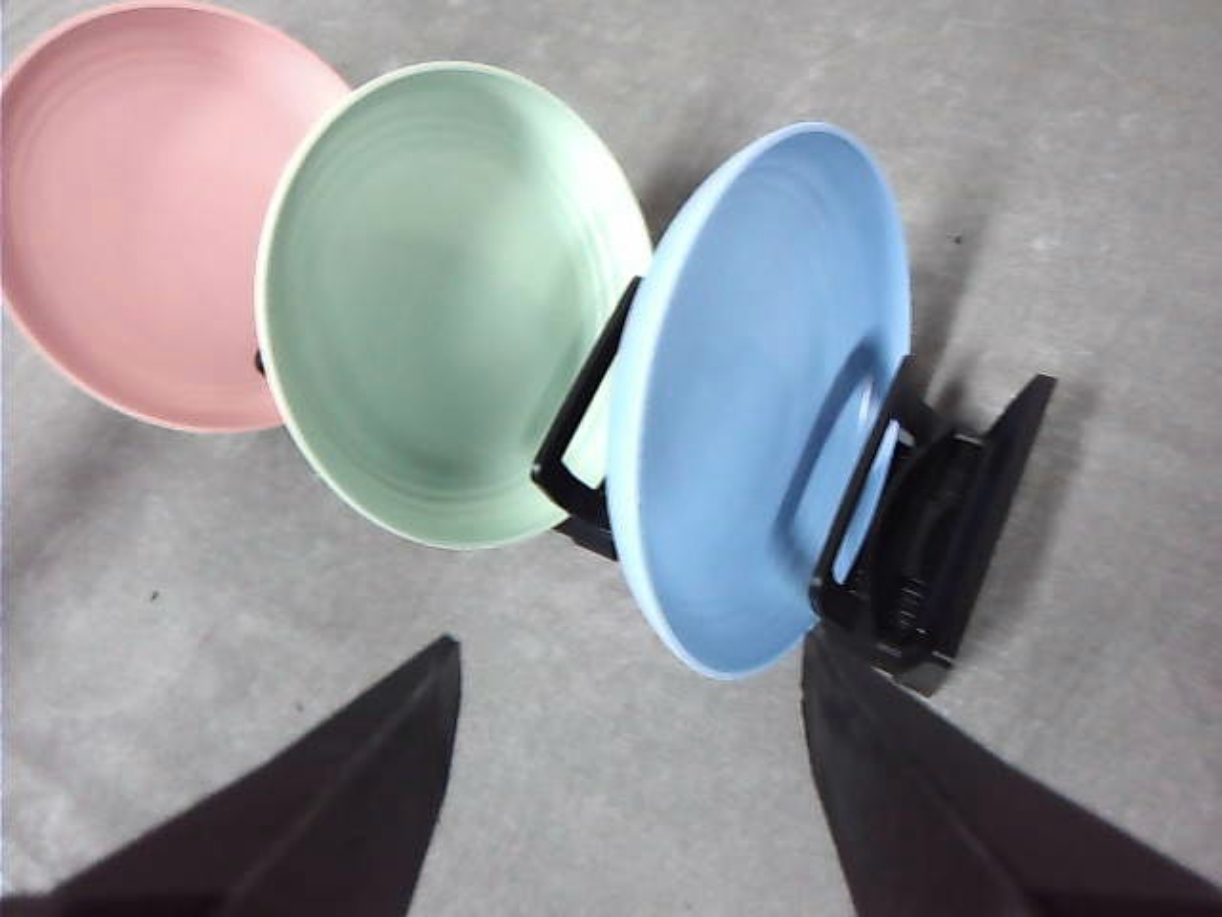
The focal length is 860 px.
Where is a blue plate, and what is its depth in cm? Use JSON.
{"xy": [766, 335], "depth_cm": 33.3}
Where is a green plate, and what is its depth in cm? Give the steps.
Pixel: (455, 237)
Endpoints: (365, 515), (512, 74)
Size in pixels = sqrt((512 - 365)^2 + (515 - 74)^2) = 465 px
Actual size: about 18.9 cm
Depth = focal length * actual size / size in pixels = 860 * 18.9 / 465 = 35.0 cm
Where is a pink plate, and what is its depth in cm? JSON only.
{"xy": [159, 115], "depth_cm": 41.1}
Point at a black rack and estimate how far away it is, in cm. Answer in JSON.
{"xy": [902, 606], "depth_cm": 36.9}
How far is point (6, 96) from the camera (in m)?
0.36
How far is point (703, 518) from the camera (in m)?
0.32
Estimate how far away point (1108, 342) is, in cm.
40.9
